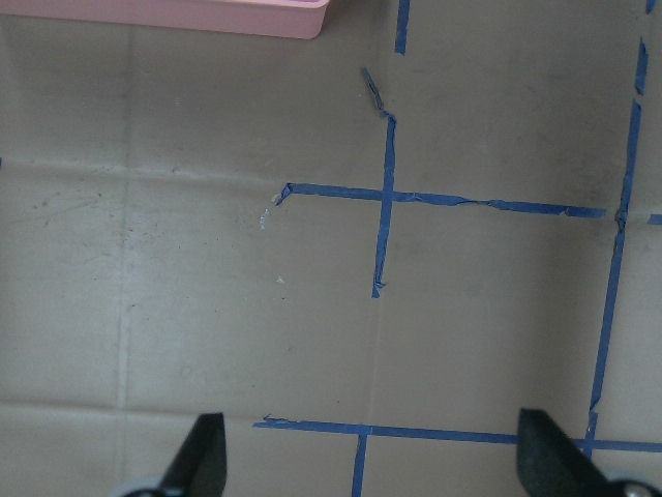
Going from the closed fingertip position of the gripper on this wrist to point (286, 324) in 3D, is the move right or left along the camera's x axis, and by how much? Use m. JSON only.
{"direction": "left", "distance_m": 0.059}

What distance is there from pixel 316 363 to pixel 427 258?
15.5cm

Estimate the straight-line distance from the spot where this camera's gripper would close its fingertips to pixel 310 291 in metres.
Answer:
0.322

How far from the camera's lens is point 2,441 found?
0.487 meters

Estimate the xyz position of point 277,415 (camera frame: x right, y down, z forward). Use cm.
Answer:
(-5.7, 17.1, 49.3)

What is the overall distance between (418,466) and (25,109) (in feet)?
1.726

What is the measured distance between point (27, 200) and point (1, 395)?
199 mm

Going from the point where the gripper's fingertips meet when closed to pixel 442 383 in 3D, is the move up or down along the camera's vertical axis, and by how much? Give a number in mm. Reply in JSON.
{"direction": "down", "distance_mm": 81}

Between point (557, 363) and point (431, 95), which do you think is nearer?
point (431, 95)

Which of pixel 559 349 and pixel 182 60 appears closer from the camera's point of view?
pixel 182 60

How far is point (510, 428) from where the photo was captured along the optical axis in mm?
502

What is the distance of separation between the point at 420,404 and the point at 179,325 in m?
0.258

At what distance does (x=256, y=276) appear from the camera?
47.7cm

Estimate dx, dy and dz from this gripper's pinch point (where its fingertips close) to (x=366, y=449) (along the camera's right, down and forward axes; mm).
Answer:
(23, 151, 339)

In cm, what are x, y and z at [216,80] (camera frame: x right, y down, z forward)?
(-11.0, -16.0, 45.6)

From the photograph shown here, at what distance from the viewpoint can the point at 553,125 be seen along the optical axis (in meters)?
0.470

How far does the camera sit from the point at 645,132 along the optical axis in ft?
1.550

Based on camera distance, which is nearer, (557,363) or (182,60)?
(182,60)

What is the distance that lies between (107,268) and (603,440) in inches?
21.30

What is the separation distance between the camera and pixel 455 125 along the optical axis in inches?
18.38

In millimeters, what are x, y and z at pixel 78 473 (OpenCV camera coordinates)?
(-263, 232, 493)

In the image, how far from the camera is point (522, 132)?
18.48 inches

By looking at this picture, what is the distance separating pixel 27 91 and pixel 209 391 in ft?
1.108

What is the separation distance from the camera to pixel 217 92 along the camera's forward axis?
1.500 feet

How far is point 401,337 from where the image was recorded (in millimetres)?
488
